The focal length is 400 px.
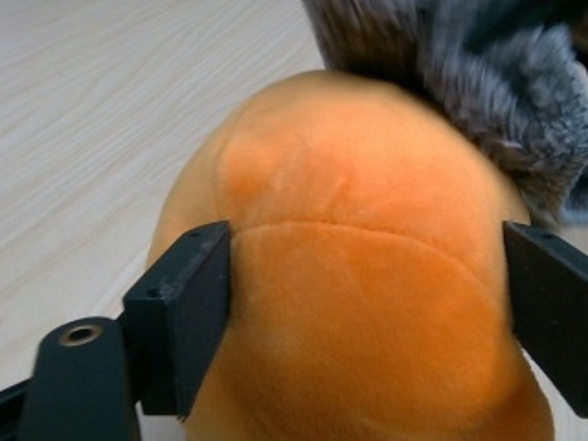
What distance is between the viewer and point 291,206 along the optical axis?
0.275 feet

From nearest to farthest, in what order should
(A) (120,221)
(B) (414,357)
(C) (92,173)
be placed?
(B) (414,357)
(A) (120,221)
(C) (92,173)

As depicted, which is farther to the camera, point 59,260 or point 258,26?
point 258,26

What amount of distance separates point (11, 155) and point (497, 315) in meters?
0.282

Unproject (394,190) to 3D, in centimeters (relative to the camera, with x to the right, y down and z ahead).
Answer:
(2.0, -0.6, 7.9)

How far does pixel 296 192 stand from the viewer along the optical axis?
8.4 centimetres

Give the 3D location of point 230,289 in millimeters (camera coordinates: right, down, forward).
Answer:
(-14, 15, 90)

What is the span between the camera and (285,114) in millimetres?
94

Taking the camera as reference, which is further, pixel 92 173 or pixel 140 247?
pixel 92 173

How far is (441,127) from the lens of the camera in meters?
0.106

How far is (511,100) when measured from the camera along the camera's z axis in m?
0.104

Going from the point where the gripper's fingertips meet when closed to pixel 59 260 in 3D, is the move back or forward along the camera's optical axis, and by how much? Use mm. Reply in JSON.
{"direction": "forward", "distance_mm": 88}

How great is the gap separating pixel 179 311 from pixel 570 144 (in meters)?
0.108

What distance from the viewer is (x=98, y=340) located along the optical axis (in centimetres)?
6.3

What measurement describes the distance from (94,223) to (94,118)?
10.2 cm

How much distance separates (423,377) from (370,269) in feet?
0.074

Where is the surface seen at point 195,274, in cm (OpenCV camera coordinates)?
(-1.7, 1.0, 7.3)

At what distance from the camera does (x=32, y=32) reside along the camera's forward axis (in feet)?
1.239

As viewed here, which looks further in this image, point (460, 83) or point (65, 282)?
point (65, 282)

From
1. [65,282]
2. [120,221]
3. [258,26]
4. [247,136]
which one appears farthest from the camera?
[258,26]

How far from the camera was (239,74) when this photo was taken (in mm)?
332

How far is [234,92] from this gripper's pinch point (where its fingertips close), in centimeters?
23.4

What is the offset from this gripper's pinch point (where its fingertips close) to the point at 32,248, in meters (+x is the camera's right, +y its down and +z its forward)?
(-0.146, 0.006, 0.093)

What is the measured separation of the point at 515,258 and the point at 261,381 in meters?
0.061

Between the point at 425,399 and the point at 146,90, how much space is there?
30.3cm

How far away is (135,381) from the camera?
66 millimetres

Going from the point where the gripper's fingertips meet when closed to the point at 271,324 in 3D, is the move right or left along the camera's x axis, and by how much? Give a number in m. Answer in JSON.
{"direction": "left", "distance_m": 0.024}
